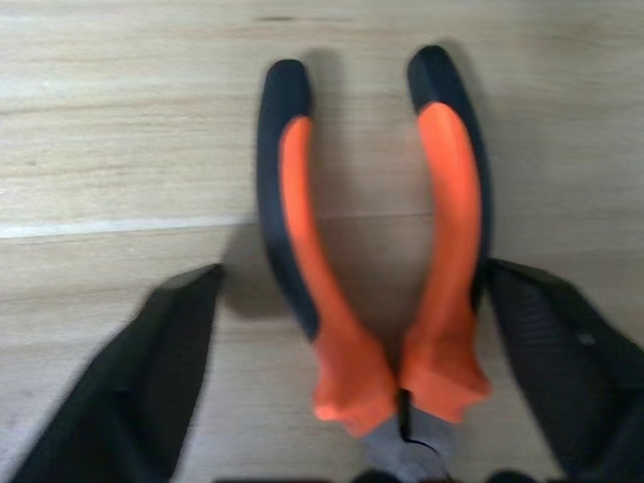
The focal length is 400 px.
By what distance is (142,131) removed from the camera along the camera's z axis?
0.356 feet

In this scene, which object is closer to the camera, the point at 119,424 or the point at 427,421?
the point at 119,424

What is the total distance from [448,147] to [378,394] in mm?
61

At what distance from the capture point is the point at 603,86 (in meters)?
0.113

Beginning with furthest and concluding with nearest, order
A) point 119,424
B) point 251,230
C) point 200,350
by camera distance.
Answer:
1. point 251,230
2. point 200,350
3. point 119,424

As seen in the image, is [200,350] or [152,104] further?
[152,104]

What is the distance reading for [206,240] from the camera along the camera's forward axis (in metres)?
0.108

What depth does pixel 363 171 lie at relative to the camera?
109mm

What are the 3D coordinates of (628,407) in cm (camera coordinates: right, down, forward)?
(4.9, 2.6, 6.3)

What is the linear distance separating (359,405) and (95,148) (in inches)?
3.80

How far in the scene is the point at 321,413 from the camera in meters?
0.092

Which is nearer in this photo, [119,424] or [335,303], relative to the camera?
[119,424]

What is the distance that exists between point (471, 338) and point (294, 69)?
77 millimetres

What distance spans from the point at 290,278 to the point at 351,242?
0.93 inches

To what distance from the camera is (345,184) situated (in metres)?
0.109

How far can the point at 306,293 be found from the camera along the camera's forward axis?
9.1 centimetres

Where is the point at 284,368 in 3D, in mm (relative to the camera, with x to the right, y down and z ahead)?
(-9, 33, 104)

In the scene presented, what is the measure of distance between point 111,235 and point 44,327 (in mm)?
30

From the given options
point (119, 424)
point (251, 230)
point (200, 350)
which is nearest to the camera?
point (119, 424)

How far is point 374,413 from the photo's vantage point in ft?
0.299

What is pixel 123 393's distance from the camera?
61 millimetres

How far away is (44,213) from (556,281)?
127 mm

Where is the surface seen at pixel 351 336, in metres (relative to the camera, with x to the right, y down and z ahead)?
(0.008, 0.022, 0.094)
